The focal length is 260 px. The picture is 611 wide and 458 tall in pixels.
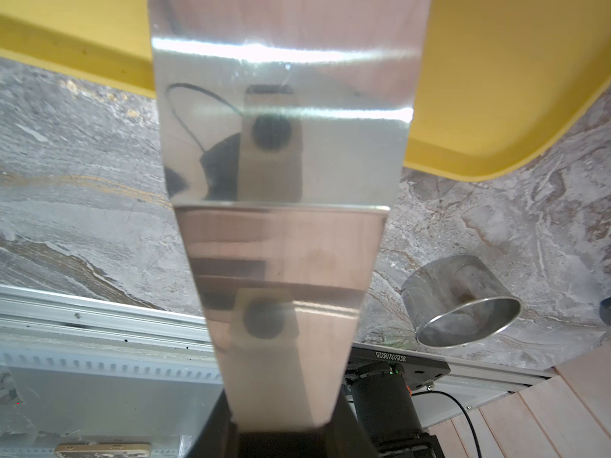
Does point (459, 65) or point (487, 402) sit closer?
point (459, 65)

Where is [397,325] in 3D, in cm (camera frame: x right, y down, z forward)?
(9.3, 9.2, 27.4)

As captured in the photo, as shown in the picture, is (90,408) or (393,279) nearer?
(393,279)

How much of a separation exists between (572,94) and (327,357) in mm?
164

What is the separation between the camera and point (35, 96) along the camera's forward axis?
9.9 cm

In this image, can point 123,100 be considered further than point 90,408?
No

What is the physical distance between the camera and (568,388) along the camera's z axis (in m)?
0.434

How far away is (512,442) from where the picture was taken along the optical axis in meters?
0.476

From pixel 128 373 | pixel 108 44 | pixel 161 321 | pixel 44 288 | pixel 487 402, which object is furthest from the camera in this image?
pixel 487 402

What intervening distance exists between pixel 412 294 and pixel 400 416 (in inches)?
5.42

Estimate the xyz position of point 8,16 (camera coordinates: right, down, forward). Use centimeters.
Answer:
(-10.7, -7.1, 8.2)

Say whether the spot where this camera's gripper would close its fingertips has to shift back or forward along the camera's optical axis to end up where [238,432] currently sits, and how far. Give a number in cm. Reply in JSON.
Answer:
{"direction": "back", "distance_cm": 2.8}

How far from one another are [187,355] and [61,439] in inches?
13.96

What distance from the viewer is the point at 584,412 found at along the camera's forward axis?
1.363ft

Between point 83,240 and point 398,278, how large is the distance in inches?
8.99

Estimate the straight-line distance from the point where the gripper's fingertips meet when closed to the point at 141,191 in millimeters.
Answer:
115

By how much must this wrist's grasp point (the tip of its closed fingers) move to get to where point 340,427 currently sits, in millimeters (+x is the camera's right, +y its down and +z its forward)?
(17, -1, -26)

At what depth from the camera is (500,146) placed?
0.488ft

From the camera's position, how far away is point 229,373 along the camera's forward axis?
0.204ft

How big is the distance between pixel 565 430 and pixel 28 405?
748mm

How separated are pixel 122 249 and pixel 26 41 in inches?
4.29

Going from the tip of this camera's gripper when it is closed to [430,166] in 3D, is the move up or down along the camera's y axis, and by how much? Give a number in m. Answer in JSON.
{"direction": "up", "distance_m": 0.080}

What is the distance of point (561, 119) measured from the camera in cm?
13.8

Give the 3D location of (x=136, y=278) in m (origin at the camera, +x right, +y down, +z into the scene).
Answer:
(-0.123, 0.033, 0.177)

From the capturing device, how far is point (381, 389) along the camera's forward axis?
28.9cm

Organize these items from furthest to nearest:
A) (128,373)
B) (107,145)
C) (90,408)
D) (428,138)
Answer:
1. (90,408)
2. (128,373)
3. (428,138)
4. (107,145)

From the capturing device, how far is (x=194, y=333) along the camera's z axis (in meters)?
0.234
